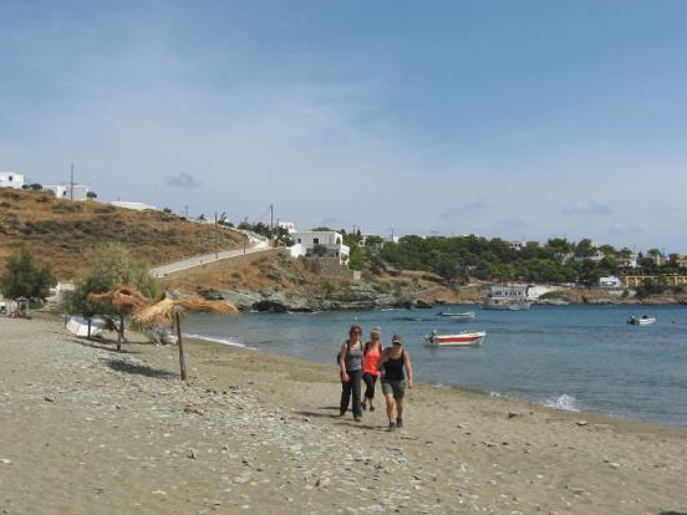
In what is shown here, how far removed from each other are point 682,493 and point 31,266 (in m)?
48.2

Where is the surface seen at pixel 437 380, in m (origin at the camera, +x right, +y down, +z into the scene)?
(3.75, 4.90, 27.06)

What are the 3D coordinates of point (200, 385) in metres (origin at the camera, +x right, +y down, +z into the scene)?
(-3.65, 3.27, 17.26)

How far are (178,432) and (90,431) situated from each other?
127 centimetres

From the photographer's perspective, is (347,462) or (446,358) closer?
(347,462)

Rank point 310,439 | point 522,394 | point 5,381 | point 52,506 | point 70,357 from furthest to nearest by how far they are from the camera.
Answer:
1. point 522,394
2. point 70,357
3. point 5,381
4. point 310,439
5. point 52,506

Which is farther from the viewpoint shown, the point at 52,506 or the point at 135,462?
the point at 135,462

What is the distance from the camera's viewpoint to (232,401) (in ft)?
46.8

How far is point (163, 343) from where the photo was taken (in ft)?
97.5

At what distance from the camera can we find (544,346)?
157ft

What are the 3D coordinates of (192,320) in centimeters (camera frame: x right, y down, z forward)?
(-1546, 644, 6899)

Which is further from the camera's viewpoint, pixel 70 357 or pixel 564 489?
pixel 70 357

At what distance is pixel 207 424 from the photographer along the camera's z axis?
36.3ft

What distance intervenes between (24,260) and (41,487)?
46076 millimetres

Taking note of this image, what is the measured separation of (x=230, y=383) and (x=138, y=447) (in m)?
9.74

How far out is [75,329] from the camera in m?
28.6

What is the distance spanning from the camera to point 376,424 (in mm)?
13348

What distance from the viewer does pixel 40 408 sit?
1101 centimetres

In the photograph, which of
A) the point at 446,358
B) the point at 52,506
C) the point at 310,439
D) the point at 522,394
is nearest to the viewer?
the point at 52,506

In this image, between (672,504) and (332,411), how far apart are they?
7.60 m

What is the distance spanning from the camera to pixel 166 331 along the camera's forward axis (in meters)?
30.0

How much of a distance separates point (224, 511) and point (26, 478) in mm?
2334

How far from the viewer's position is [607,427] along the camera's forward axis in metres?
16.1
